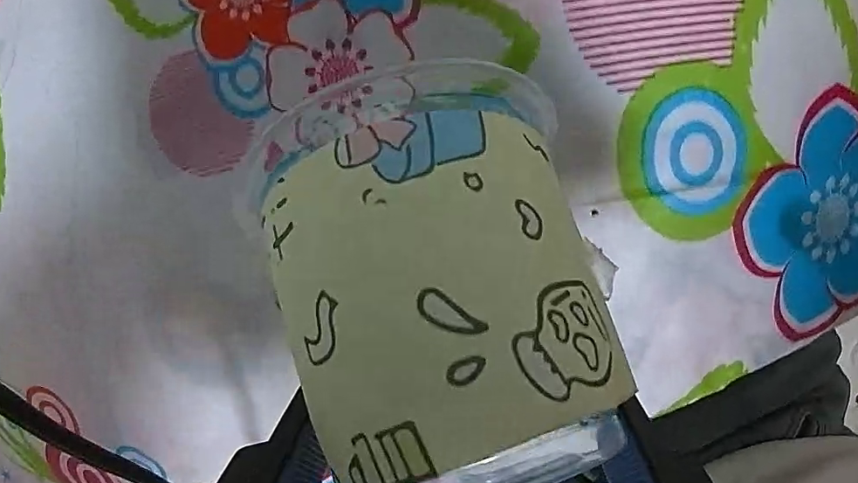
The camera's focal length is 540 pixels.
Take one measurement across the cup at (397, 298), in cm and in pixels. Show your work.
Physical span ≈ 5.5 cm
Edges: (287, 331), (583, 244)
Span in the image = √((583 - 287)² + (331 - 244)²) = 309 px
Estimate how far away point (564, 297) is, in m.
0.085
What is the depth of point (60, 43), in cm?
12.5
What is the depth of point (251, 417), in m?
0.182
